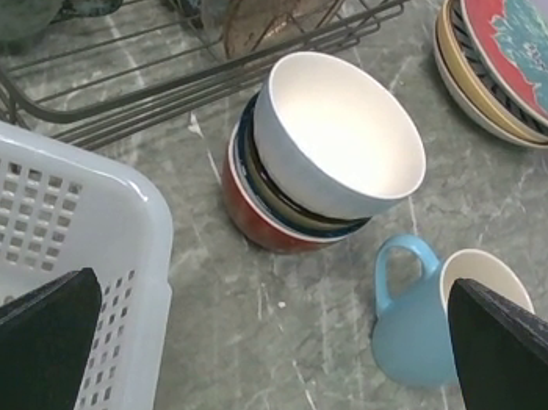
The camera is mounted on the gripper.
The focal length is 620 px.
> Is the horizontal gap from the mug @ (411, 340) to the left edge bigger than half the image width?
Yes.
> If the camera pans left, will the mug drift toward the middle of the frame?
No.
